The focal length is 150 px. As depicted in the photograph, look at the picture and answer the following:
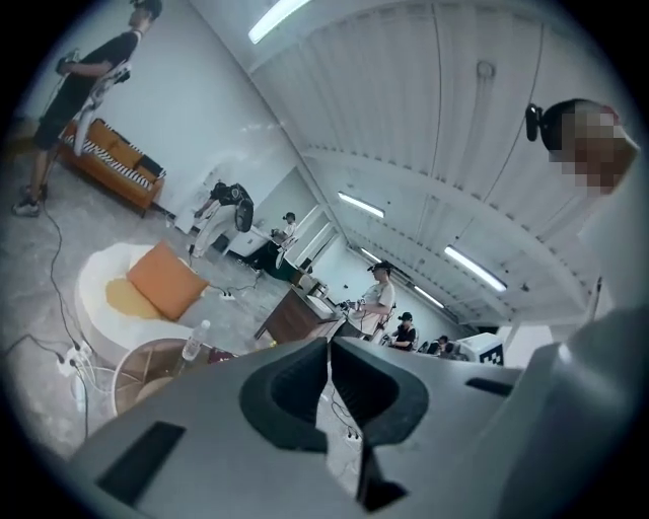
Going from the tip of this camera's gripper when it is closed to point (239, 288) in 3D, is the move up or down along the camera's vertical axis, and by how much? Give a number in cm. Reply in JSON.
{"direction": "down", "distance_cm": 39.2}

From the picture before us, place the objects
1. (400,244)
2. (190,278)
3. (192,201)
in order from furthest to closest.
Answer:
(400,244) → (192,201) → (190,278)

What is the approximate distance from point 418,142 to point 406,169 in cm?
49.7

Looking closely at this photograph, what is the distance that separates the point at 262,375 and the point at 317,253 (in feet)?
16.491

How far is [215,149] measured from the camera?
1.983 metres

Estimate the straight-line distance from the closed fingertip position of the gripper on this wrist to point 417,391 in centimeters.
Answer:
6.8

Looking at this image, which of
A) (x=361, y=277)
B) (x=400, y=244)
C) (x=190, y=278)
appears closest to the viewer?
(x=190, y=278)

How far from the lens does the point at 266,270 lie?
12.095ft

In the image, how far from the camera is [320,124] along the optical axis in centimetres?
208.2

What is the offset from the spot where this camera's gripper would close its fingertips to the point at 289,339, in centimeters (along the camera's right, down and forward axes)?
(-38.1, 74.6, 132.5)

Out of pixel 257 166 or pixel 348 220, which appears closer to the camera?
pixel 257 166

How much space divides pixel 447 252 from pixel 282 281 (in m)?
3.945

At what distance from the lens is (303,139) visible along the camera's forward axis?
276.9 centimetres

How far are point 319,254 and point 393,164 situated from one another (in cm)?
358.7

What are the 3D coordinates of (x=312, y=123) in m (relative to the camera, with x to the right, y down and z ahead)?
(-0.236, -2.447, 2.165)

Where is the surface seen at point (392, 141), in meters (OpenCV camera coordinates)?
(0.868, -1.558, 1.598)

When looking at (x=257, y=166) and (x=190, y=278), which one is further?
(x=257, y=166)

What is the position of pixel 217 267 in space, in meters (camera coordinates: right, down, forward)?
(-1.795, 0.105, 2.219)

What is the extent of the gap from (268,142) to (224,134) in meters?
0.885

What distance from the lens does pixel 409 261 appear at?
420.2cm

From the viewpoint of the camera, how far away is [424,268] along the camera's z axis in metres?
3.837

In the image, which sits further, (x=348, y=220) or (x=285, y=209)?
(x=348, y=220)

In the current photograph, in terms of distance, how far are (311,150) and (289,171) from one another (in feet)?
2.449

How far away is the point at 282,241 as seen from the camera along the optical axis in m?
3.246

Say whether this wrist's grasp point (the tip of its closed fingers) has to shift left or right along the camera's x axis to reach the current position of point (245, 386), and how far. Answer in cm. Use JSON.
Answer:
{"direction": "left", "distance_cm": 4.6}

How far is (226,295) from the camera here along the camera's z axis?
1804 mm

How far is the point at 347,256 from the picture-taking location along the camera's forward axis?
5.015m
